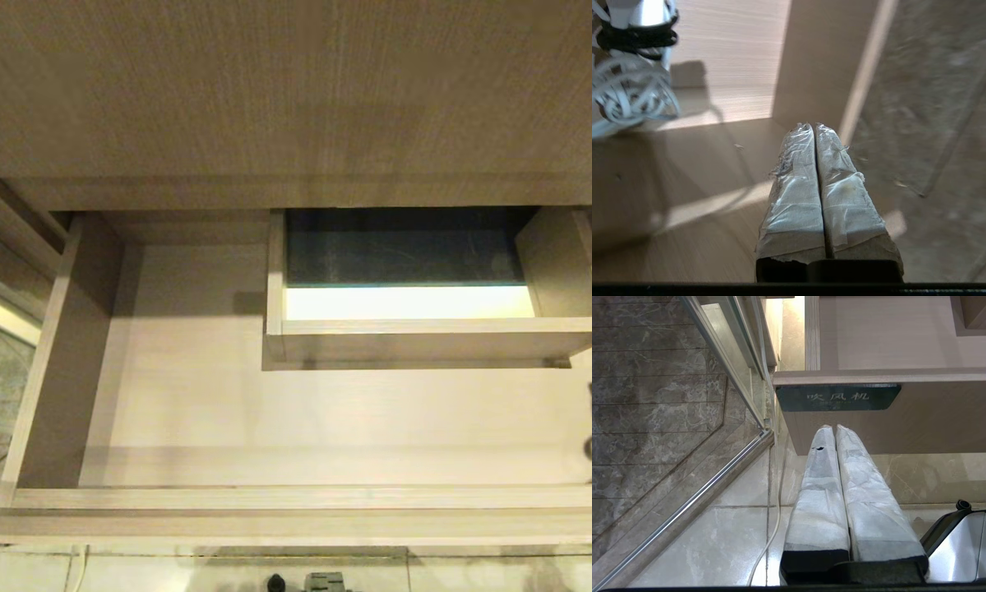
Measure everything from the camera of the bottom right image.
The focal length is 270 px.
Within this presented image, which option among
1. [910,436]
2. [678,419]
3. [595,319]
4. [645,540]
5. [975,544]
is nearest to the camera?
[910,436]

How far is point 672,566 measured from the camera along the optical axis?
0.56m

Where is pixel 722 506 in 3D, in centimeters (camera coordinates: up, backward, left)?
(-13.6, -59.4, 14.6)

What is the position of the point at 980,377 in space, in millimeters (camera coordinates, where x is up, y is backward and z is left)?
(51, -192, -145)

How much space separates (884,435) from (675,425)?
0.51 m

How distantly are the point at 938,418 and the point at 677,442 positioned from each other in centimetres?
54.8

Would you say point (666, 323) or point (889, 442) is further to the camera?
point (666, 323)

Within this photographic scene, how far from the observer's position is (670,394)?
0.66 m

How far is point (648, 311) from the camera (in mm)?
727

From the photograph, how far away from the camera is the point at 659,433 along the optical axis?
0.63 m

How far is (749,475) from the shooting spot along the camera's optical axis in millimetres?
610

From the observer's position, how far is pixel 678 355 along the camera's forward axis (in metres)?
0.69

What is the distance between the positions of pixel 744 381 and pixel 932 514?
477mm

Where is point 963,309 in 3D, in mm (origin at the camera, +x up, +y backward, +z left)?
(212, -400, -273)

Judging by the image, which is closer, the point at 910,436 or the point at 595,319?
the point at 910,436

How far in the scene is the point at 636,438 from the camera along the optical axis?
632 mm

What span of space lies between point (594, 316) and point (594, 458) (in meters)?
0.39

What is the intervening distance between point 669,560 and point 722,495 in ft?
0.54

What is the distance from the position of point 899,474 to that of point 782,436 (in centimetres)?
28.3

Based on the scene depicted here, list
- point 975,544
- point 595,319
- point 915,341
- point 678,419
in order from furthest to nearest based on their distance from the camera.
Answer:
point 595,319 > point 678,419 > point 915,341 > point 975,544

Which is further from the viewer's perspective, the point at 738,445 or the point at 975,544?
the point at 738,445

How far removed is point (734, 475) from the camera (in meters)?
0.60

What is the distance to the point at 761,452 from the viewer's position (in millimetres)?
618
